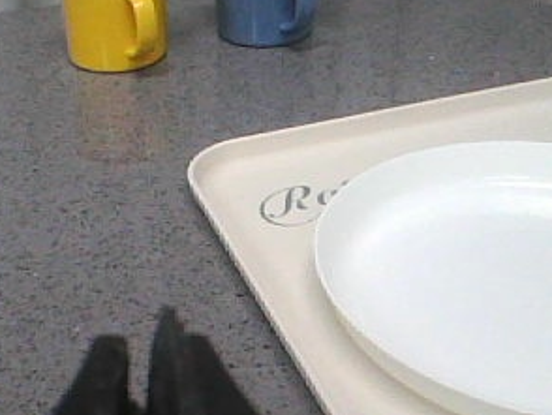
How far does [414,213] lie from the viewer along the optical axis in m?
0.435

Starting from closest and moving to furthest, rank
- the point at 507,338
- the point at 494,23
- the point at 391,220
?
the point at 507,338, the point at 391,220, the point at 494,23

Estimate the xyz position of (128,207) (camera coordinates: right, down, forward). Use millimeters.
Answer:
(-73, 0, 451)

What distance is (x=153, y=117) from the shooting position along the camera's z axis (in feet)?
1.763

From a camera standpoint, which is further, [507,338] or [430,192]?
[430,192]

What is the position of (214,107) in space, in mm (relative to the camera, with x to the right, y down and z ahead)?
(-36, -60, 549)

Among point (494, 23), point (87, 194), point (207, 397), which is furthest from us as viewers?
point (494, 23)

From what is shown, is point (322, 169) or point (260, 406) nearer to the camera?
point (260, 406)

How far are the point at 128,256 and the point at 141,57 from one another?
0.216m

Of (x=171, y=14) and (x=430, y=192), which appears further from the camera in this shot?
(x=171, y=14)

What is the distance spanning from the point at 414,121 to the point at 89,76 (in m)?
0.213

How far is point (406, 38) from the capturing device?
0.637 metres

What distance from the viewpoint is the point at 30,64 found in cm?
60.8

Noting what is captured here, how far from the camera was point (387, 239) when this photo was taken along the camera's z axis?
16.49 inches

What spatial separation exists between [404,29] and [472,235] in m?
0.263

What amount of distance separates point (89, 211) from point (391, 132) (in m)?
0.172

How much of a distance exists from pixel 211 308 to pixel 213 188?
0.094 metres

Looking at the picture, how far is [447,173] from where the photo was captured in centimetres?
45.2

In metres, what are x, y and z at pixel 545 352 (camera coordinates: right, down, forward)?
(0.098, 0.053, 0.358)

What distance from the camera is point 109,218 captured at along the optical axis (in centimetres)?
44.1

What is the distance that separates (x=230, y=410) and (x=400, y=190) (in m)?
0.349

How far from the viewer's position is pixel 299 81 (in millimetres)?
580

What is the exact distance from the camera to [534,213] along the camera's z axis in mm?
439
